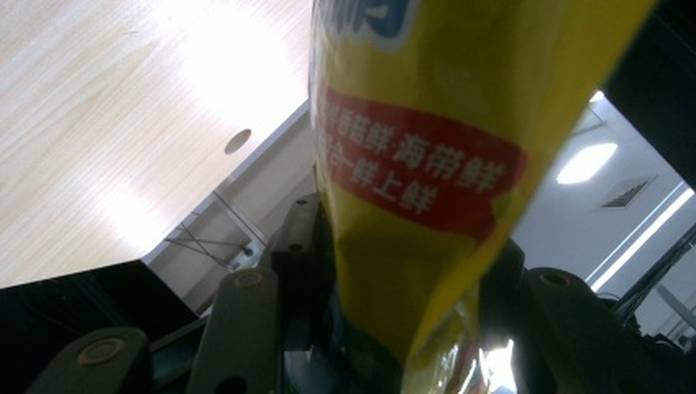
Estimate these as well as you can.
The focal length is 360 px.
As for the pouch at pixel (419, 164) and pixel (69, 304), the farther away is pixel (69, 304).
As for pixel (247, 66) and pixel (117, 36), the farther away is pixel (247, 66).
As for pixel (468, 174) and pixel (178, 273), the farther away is pixel (178, 273).
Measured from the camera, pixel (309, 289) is 7.5 cm away.
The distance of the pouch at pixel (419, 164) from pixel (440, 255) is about 1.6 cm.
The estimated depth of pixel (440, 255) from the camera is 6.0 cm.
